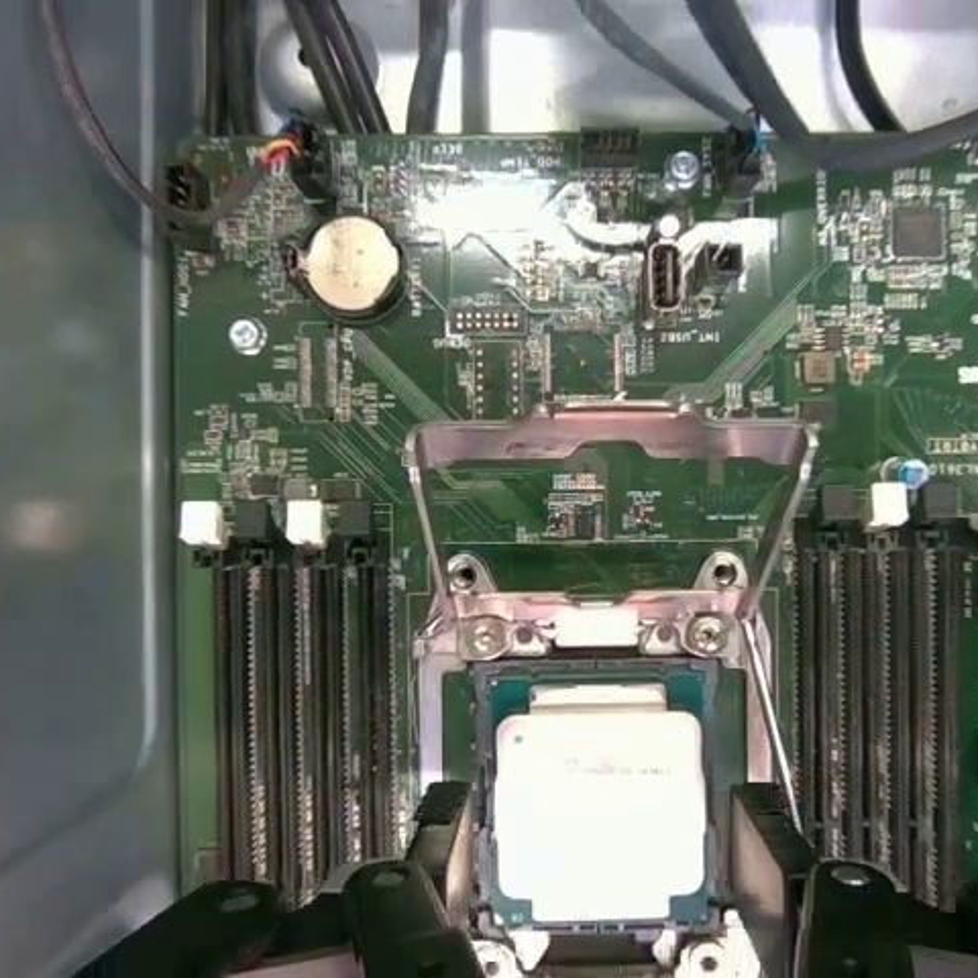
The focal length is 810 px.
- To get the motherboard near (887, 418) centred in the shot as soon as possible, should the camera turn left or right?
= right
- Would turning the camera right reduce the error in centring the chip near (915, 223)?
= yes
